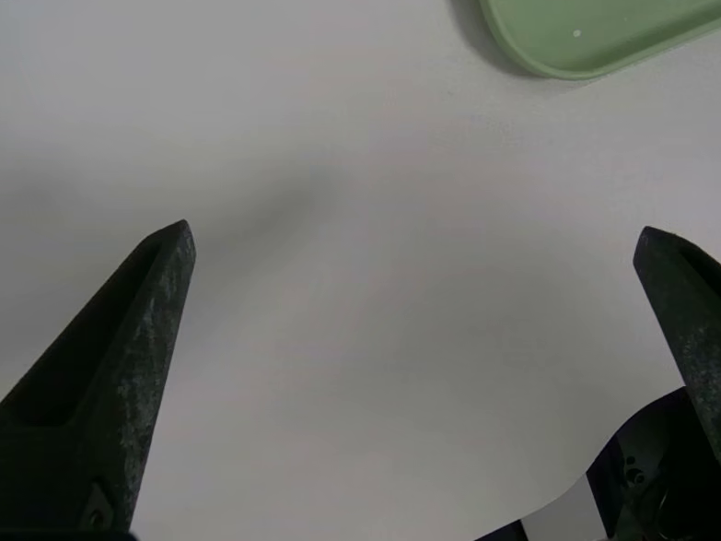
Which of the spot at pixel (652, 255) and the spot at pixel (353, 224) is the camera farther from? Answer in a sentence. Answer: The spot at pixel (353, 224) is further.
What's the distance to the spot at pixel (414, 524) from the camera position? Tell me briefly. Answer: About 9.8 inches from the camera.
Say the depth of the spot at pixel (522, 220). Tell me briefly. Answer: Roughly 9.1 inches.
